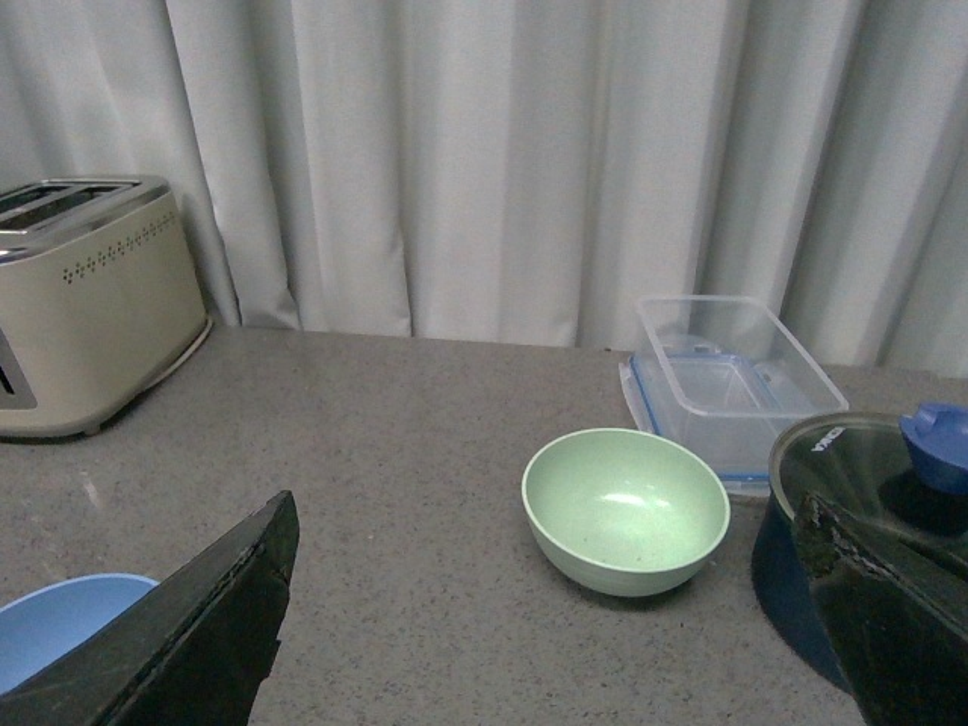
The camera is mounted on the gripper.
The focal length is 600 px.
How far does the hand need to go straight ahead to be even with the blue bowl at (46,623), in millimetres?
=> 135
Tell me whether the blue bowl at (46,623) is left or right of the end effector.
=> left
In the image, to point at the blue bowl at (46,623), up or down for the end effector?
=> down
